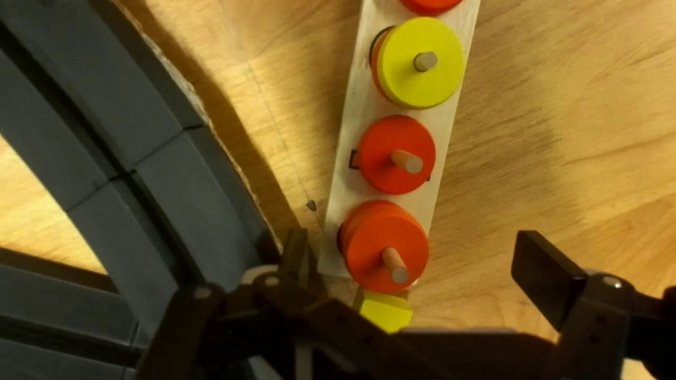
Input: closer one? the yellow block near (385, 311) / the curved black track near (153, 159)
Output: The curved black track
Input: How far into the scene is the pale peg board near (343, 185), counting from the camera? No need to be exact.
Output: 19 centimetres
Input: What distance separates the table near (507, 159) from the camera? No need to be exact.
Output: 21 centimetres
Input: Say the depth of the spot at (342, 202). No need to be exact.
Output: 19 centimetres
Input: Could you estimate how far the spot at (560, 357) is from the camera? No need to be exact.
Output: 8 centimetres
